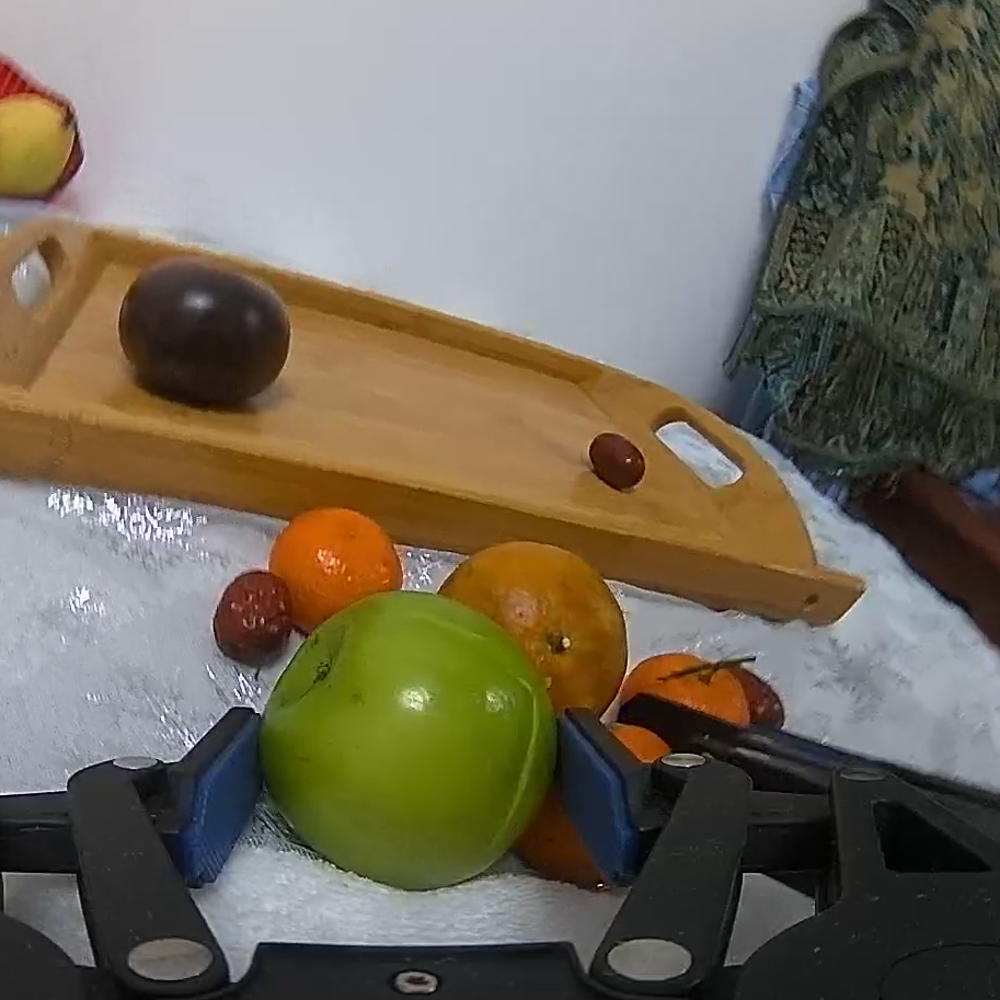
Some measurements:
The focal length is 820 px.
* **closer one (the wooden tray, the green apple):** the green apple
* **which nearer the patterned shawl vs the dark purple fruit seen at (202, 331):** the dark purple fruit
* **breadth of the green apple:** 5 centimetres
